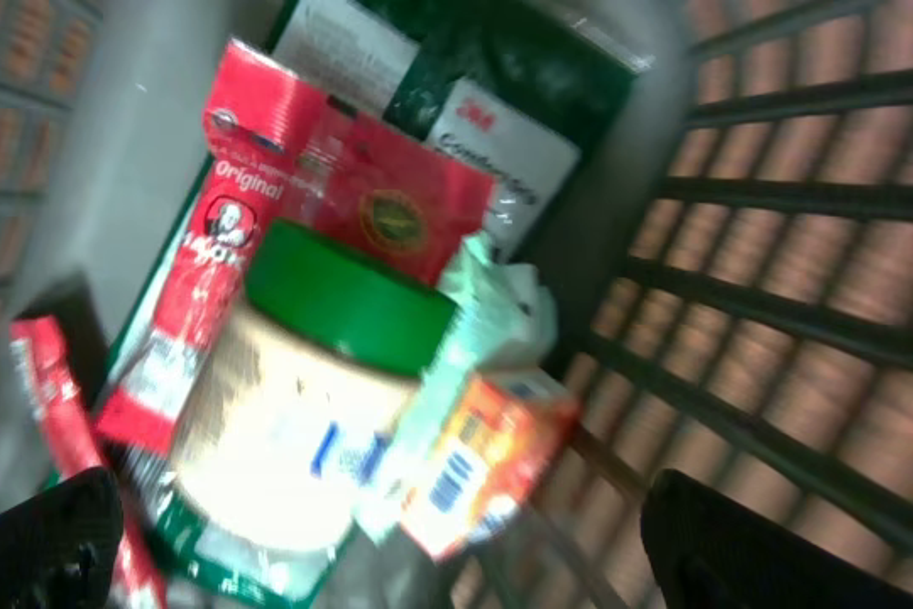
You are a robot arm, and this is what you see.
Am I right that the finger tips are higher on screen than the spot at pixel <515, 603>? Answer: yes
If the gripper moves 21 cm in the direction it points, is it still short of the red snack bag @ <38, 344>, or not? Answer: no
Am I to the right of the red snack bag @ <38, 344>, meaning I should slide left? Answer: yes
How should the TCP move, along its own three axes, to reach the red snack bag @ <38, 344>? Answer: left by 14 cm, down by 4 cm, forward by 12 cm
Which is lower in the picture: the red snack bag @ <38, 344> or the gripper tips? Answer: the gripper tips
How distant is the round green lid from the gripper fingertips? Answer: 7 cm
